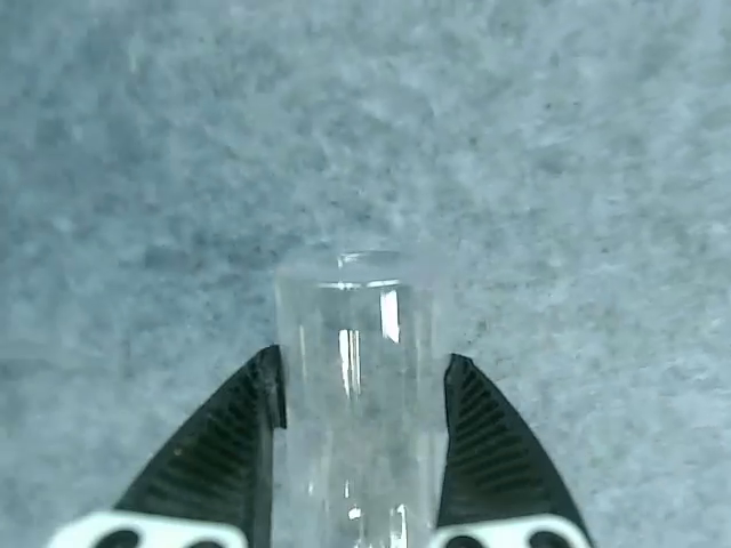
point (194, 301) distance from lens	14.0 cm.
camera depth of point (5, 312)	14.2 cm.
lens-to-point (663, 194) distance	13.2 cm.
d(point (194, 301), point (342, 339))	4.2 cm.
